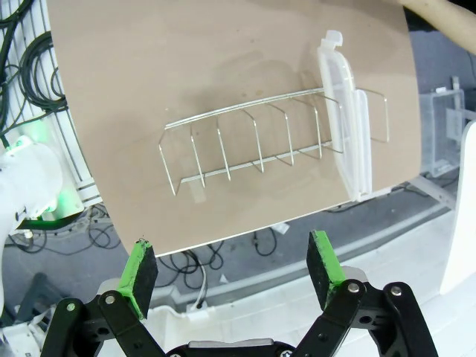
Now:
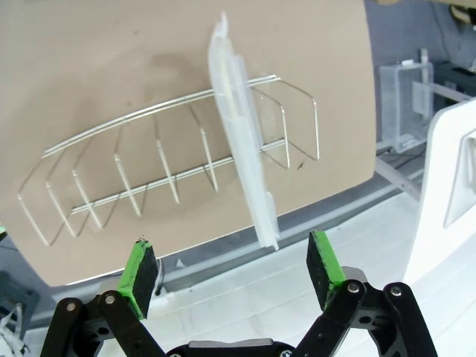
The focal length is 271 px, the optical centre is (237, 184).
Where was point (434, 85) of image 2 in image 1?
[466, 111]
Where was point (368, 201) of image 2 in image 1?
[405, 226]
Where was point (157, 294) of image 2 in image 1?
[198, 307]
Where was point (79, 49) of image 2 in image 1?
[206, 47]
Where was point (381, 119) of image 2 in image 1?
hidden
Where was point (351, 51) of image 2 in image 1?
[401, 70]
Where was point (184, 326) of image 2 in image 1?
[224, 338]
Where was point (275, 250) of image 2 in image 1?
hidden
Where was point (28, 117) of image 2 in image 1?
[153, 94]
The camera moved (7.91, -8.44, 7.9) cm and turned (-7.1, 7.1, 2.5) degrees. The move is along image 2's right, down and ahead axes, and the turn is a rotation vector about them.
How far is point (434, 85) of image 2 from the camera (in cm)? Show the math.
Same point in image 1: (466, 111)
Lens distortion: too large to triangulate
Depth by eye ≈ 127.6 cm
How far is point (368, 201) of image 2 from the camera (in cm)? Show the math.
Same point in image 1: (405, 226)
Lens distortion: too large to triangulate
Depth by eye ≈ 172.6 cm
